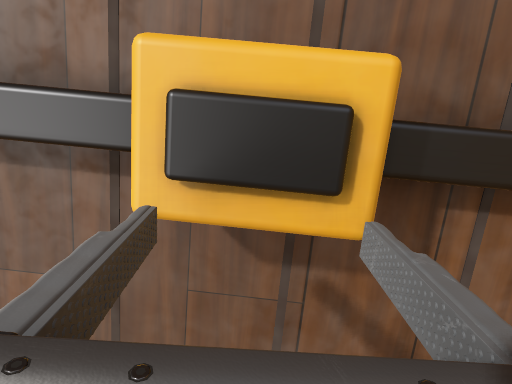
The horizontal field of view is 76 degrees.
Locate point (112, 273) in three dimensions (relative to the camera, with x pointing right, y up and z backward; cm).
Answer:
(-6.0, -3.4, -13.8)

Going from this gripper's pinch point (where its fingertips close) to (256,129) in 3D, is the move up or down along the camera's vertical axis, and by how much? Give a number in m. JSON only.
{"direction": "up", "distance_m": 0.064}

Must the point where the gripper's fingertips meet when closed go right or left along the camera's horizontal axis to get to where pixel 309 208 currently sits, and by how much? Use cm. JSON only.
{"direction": "right", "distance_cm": 3.5}

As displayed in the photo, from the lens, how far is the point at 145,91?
0.720ft

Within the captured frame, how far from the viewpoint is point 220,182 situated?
0.217 m

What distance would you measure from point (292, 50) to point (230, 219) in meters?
0.121

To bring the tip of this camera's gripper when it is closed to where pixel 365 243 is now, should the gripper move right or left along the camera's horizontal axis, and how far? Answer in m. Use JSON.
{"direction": "right", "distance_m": 0.064}

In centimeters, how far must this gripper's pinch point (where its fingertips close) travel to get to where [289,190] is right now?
3.4

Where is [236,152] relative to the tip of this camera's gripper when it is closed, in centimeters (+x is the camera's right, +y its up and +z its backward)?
(-1.5, 5.0, -0.4)

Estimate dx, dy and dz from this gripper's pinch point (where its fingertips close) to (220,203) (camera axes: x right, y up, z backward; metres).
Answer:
(-0.028, 0.017, -0.027)

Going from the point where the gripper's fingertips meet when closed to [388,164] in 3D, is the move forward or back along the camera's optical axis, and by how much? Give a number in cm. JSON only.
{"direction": "forward", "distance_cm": 7.0}

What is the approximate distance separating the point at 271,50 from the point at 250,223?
0.117 meters

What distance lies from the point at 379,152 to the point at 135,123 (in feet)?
0.547

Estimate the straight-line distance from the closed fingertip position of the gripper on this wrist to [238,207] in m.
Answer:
0.034

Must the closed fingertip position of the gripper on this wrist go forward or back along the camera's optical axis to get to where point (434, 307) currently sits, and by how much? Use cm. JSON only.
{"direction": "back", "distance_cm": 8.1}

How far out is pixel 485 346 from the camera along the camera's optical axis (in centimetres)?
9.9

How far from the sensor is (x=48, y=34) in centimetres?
31.5

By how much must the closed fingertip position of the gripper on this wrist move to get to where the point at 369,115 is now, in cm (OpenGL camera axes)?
(7.1, 7.5, -0.8)

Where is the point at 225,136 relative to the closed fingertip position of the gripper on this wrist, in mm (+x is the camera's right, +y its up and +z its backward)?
(-22, 60, -2)

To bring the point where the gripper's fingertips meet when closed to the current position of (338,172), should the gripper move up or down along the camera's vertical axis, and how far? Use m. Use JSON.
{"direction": "up", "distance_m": 0.037}
